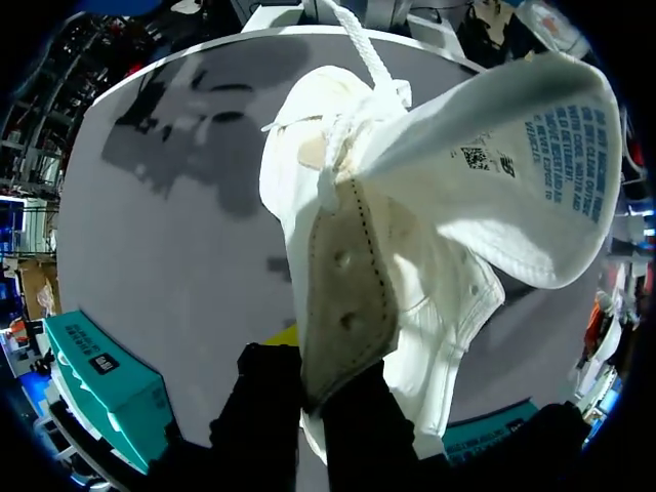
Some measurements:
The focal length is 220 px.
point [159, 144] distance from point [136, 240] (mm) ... 157
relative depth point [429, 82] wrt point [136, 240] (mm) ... -34
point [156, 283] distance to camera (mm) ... 249
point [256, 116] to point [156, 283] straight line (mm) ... 273
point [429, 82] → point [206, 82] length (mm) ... 346
